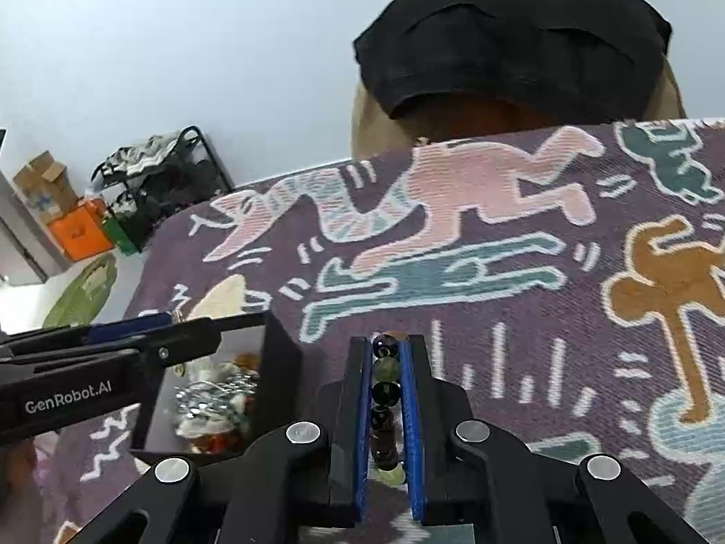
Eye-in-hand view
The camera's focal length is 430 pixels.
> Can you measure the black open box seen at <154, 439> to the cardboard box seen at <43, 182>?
Around 240.8 cm, point to point.
